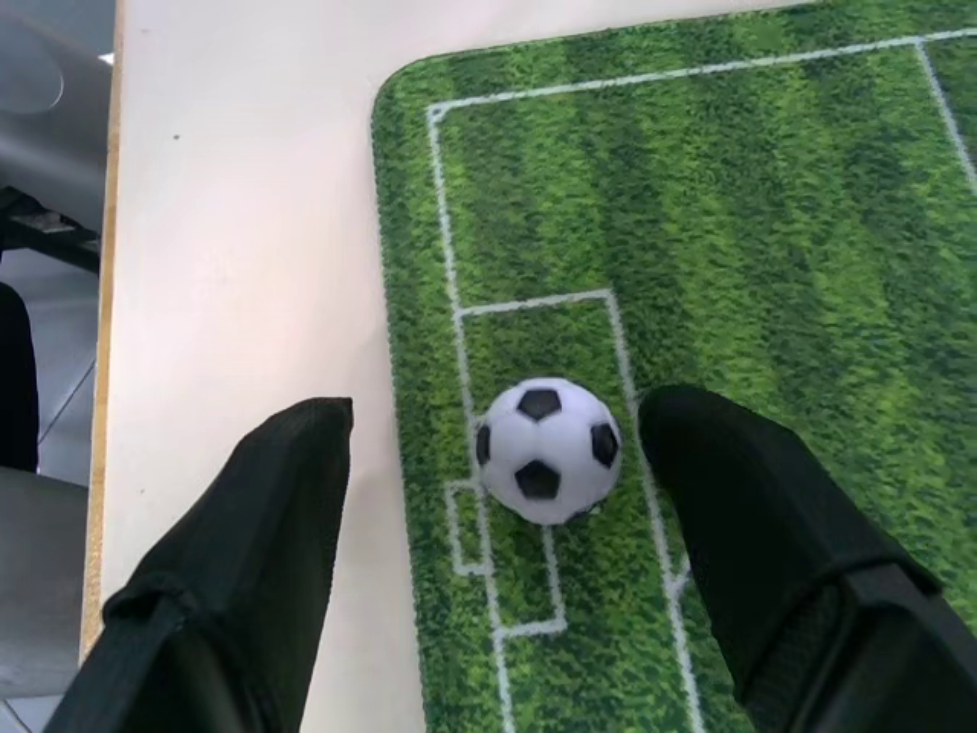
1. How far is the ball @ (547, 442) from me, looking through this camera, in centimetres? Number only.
9.4
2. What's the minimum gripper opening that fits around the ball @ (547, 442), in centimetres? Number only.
2.4
